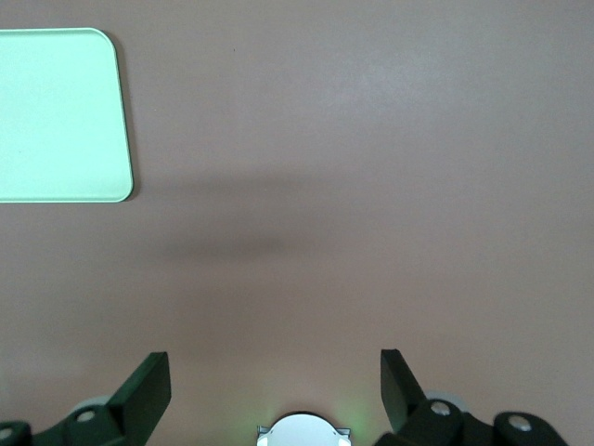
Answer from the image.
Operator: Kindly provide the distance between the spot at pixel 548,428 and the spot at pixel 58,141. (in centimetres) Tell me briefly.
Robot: Somewhere around 70.2cm.
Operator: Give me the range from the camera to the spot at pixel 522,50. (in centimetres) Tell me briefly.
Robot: It's 50.6cm away.
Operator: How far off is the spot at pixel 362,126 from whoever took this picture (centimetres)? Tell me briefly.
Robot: 54.9cm or so.
